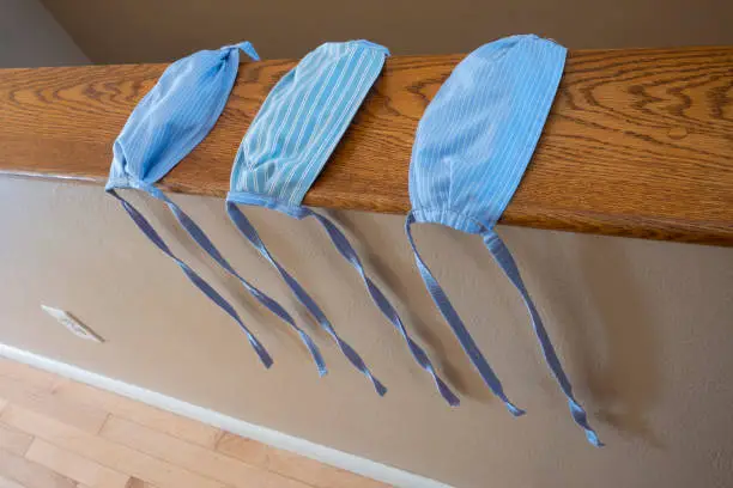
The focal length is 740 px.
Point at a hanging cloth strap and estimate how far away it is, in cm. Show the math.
Pixel: (539, 330)
Endpoints: (489, 230), (597, 445)
Size in pixels = √((597 − 489)² + (445 − 230)²) = 241 px
Real size ≈ 25.2 cm
Distance from the camera = focal length × real size ÷ size in pixels = 740 × 25.2 ÷ 241 = 77.4 cm
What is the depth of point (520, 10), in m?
2.174
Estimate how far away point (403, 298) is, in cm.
99.9
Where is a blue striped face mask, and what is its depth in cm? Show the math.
Pixel: (488, 169)
Endpoints: (484, 47), (513, 413)
Size in pixels = √((513 − 484)² + (413 − 47)²) = 367 px
Real size ≈ 38.2 cm
Distance from the camera = focal length × real size ÷ size in pixels = 740 × 38.2 ÷ 367 = 77.0 cm
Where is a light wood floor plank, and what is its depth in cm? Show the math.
Pixel: (140, 413)
Endpoints: (56, 385), (217, 439)
Size in pixels = √((217 − 56)² + (439 − 385)²) = 170 px
Real size ≈ 44.3 cm
Distance from the camera = focal length × real size ÷ size in pixels = 740 × 44.3 ÷ 170 = 192.8 cm
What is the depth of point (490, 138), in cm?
76.0
